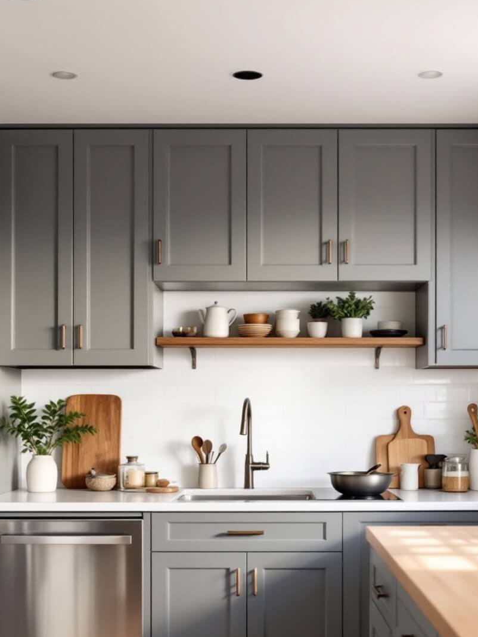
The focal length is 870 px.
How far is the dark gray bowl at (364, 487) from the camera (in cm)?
377.5
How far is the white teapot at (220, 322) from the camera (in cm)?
409.4
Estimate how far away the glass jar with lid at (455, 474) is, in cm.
401.6
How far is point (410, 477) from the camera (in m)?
4.109
